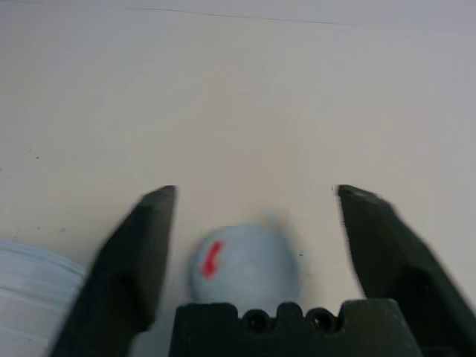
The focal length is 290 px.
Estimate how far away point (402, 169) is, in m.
0.193
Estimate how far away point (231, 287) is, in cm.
14.3
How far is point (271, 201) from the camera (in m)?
0.180
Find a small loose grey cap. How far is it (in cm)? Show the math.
Position in the image: (245, 263)
Opposite edges: (188, 263), (300, 266)
Apparent size = √((300 - 188)² + (266 - 263)²) = 112 px
Real size ≈ 5.9 cm
Depth = focal length × real size / apparent size = 290 × 5.9 / 112 = 15.3 cm
